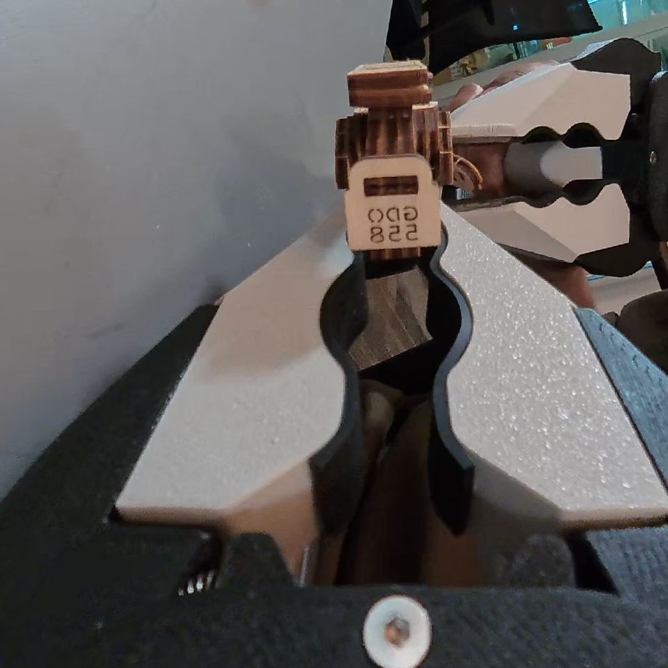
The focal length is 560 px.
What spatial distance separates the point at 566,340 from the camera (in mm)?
85

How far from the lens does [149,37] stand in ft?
0.475

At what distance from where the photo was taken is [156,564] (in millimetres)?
66

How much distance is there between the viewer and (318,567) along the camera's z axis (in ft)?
0.800

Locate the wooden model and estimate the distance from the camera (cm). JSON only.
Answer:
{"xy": [389, 160], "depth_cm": 9.6}

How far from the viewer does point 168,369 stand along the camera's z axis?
0.087 meters

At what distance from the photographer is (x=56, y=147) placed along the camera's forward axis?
115 mm

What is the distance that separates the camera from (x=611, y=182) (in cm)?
19.4

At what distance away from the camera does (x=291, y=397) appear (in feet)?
0.268
